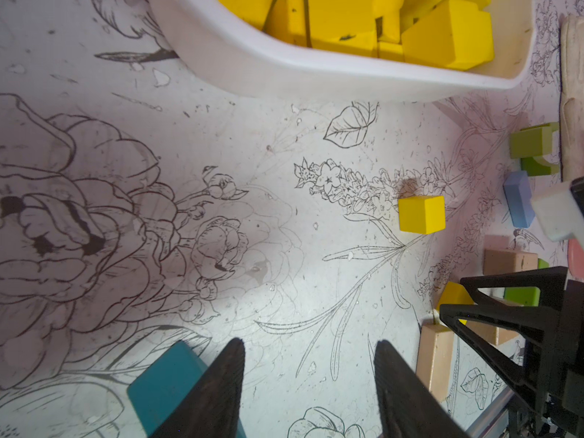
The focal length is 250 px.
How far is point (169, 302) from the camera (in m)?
0.122
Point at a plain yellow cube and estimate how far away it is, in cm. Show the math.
Pixel: (422, 210)
Endpoints: (420, 195), (422, 233)
Span in the image = √((422 - 420)² + (233 - 195)²) = 38 px
True span ≈ 2.7 cm
Distance = focal length · true span / span in the image = 250 · 2.7 / 38 = 17.8 cm
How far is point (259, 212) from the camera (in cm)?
14.4
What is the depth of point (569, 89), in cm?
38.5
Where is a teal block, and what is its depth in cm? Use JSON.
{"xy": [159, 390], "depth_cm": 11.4}
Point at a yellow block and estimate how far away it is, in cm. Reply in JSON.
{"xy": [285, 25], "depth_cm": 11.6}
